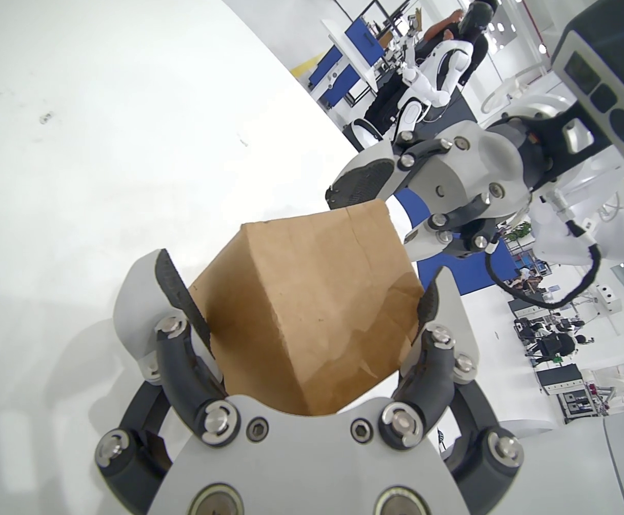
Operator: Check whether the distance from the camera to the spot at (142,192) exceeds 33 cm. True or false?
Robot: false
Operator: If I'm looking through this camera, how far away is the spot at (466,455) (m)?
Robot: The spot at (466,455) sits about 0.063 m away.
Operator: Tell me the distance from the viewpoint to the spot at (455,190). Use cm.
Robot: Its depth is about 16.0 cm.
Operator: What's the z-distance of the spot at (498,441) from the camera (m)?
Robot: Somewhere near 0.061 m.
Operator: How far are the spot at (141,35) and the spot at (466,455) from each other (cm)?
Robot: approx 37.8 cm
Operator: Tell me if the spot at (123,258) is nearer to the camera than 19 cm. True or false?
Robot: true
